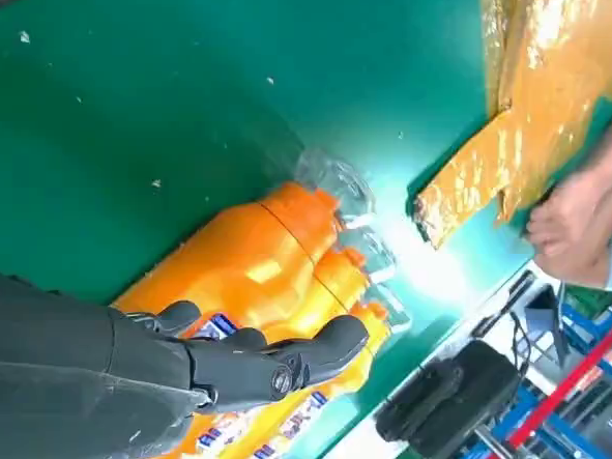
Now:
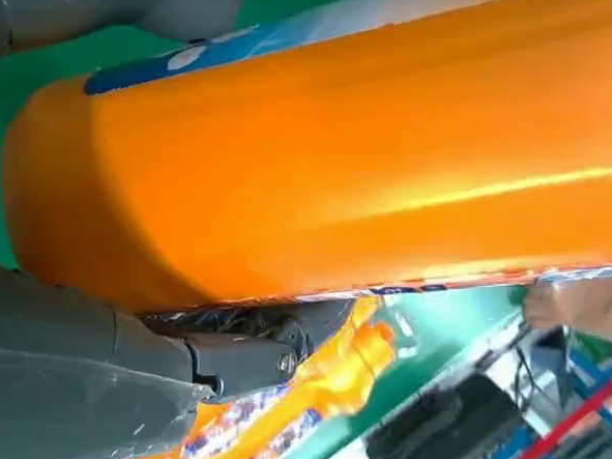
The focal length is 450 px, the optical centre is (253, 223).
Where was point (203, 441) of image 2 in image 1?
[216, 433]
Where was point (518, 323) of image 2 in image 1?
[508, 288]
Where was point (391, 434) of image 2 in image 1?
[399, 409]
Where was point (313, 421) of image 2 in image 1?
[319, 403]
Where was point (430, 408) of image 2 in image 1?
[433, 380]
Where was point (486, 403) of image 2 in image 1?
[485, 370]
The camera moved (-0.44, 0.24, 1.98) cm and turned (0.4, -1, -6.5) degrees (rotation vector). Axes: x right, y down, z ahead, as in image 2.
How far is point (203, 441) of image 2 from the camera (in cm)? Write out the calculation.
Match in image 1: (216, 433)
Lens distortion: small
With the camera's turn undone = (216, 433) rotated by (-0.4, 1, 6.5) degrees = (200, 431)
Shift in y = 431 - 441 = -10 px
Pixels from centre = 431 - 223 = 208 px
Depth = (focal length · move down - pixels from centre · move ahead) / shift = (450 · 0.24 - 208 · 1.98) / (-10) = (108 - 411.84) / (-10) = -303.84 / (-10) = 30.4 cm
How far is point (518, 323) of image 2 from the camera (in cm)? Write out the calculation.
Match in image 1: (508, 288)
Lens distortion: small
With the camera's turn undone = (508, 288) rotated by (-0.4, 1, 6.5) degrees = (509, 321)
Shift in x = 509 - 518 = -9 px, too small to triangulate
Depth by eye ≈ 75.9 cm
